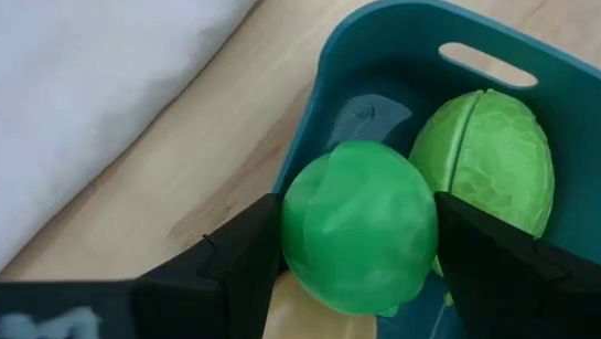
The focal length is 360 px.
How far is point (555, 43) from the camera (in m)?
0.16
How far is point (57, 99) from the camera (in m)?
0.12
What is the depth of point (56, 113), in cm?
12.2
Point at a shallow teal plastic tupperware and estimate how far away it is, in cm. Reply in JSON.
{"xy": [387, 80], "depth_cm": 14.1}
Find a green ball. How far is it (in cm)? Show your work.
Position in the image: (360, 214)
Edge pixels: (358, 141), (358, 314)
Apparent span = 314 - 141 = 173 px
Real span ≈ 4.2 cm
Depth = focal length × real span / apparent span = 360 × 4.2 / 173 = 8.7 cm
